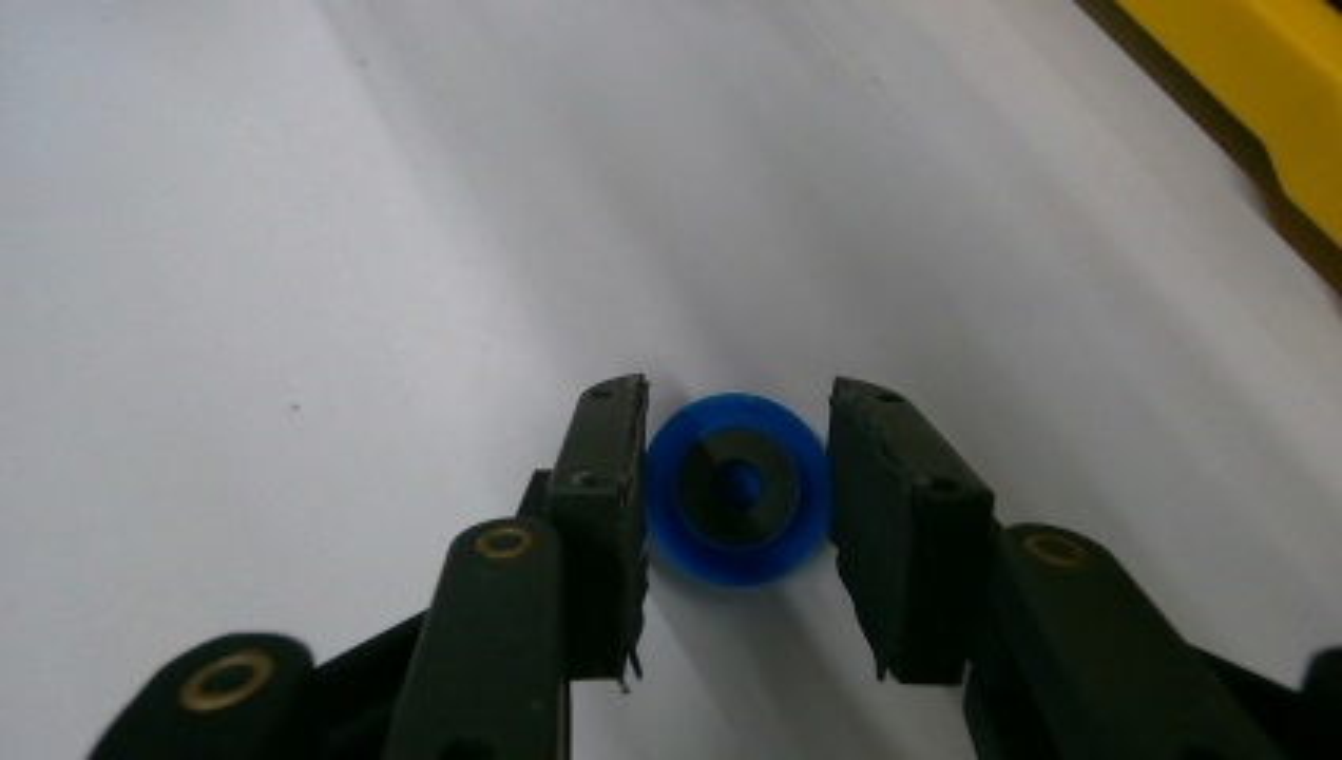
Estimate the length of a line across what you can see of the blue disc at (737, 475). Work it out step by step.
Real size ≈ 2.5 cm
Opposite edges: (737, 394), (737, 584)
Size in the image = 584 - 394 = 190 px
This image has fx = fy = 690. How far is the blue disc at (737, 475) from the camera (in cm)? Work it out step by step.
Distance = focal length · real size / size in the image = 690 · 2.5 / 190 = 9.1 cm
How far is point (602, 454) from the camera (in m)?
0.077
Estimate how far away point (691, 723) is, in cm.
10.1
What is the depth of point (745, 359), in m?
0.119
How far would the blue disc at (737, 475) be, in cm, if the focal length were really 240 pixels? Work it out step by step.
Distance = focal length · real size / size in the image = 240 · 2.5 / 190 = 3.2 cm
